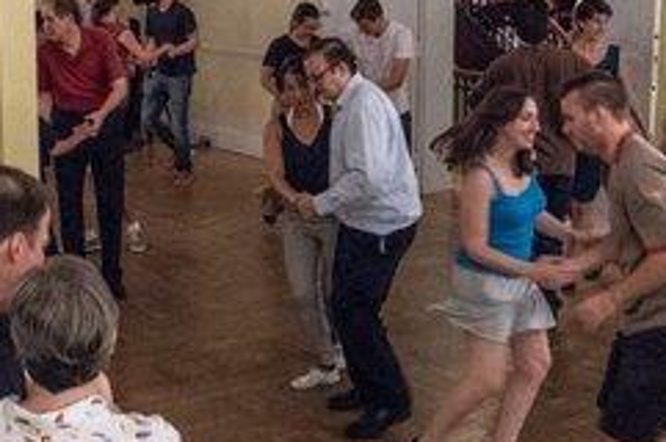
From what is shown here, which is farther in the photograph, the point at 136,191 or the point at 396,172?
the point at 136,191

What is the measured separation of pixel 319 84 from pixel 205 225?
3.80 metres

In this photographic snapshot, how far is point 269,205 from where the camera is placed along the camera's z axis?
7605mm

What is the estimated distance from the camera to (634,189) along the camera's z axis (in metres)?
3.45

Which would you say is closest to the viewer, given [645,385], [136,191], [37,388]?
[37,388]

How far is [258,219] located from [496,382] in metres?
4.61

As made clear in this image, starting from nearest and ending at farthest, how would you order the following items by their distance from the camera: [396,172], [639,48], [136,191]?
1. [396,172]
2. [639,48]
3. [136,191]

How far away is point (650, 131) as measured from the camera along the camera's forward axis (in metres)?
7.55

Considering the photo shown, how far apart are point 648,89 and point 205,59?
5.42m

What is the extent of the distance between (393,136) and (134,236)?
3.49 m

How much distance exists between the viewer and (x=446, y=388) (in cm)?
540

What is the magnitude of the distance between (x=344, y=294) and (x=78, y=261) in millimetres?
2903

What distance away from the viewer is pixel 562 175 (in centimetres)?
600

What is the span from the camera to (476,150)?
399 cm

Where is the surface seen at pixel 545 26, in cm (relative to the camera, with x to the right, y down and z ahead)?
(95, -88, 605)

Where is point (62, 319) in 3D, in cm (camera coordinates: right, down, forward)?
(-37, 13, 180)

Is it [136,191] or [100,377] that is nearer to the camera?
[100,377]

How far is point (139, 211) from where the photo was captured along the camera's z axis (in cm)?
903

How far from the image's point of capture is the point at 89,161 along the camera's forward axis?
6.65 m

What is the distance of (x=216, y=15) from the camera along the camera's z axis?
11.8m

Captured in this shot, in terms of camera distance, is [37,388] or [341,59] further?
[341,59]

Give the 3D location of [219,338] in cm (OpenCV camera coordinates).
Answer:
(-51, 53, 603)

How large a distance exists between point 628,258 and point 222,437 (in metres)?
1.84
